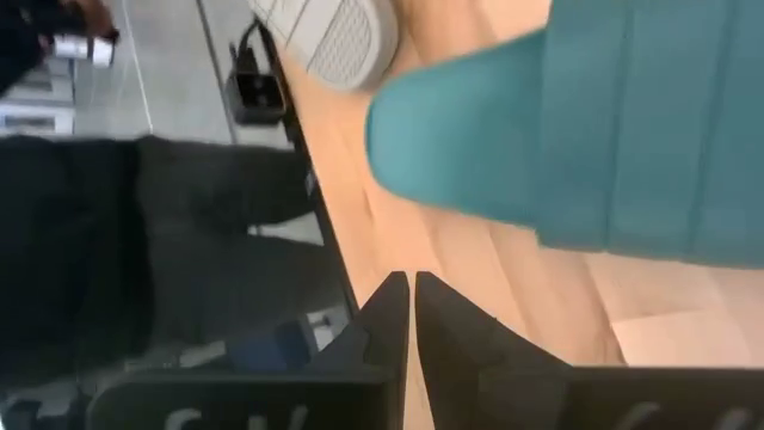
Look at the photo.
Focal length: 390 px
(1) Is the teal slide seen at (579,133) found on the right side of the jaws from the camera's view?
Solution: Yes.
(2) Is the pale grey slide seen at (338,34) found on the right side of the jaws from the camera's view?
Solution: No.
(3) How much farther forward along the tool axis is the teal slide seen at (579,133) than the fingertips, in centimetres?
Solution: Roughly 4cm.
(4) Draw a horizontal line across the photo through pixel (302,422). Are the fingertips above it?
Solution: Yes.
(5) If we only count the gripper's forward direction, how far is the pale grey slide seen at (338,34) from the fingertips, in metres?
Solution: Roughly 0.19m.
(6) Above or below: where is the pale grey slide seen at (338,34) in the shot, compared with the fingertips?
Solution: Above.
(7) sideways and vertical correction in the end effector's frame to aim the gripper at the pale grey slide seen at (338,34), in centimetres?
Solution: 4cm to the left; 8cm up.
